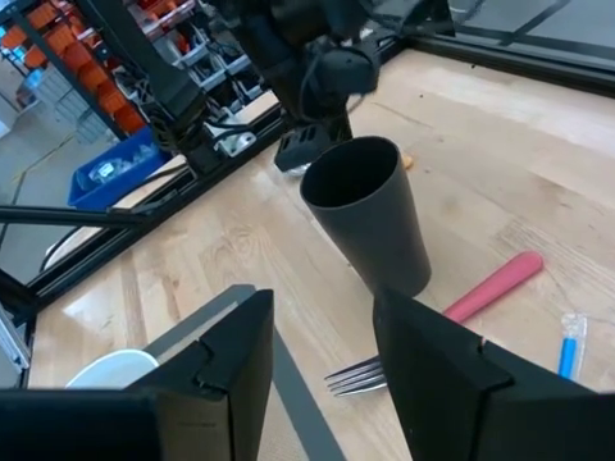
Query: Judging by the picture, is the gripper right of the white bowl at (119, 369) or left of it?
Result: right
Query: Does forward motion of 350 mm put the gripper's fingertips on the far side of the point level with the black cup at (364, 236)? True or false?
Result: true
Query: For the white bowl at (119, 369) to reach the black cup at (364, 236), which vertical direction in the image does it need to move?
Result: up
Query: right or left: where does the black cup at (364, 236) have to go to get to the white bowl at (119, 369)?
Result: left
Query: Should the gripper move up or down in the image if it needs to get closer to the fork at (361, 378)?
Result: down
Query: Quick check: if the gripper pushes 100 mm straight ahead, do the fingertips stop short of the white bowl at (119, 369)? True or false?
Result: true
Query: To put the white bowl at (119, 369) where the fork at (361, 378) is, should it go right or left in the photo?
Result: right
